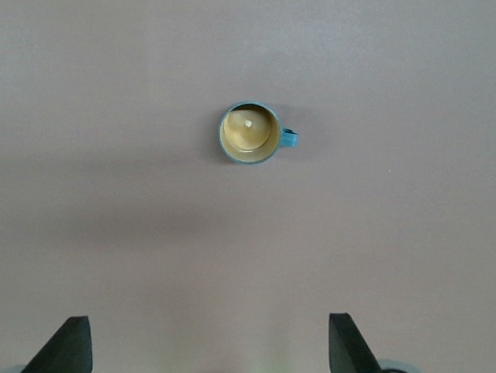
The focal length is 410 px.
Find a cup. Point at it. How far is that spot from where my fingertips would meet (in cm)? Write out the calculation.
Where the fingertips would meet: pixel (210, 322), depth ≈ 16.4 cm
Cup: pixel (251, 133), depth ≈ 61.6 cm
Ahead = object depth - fingertip depth = 61.6 - 16.4 = 45.2 cm
Right of the fingertips ≈ 3.3 cm
Down from the fingertips ≈ -12.2 cm
Total distance = sqrt(ahead^2 + right^2 + down^2) = sqrt(45.2^2 + 3.3^2 + (-12.2)^2) = 46.9 cm
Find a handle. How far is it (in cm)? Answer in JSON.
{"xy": [289, 136], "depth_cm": 59.7}
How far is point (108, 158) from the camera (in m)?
0.634
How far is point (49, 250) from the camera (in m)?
0.668
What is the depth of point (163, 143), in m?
0.627
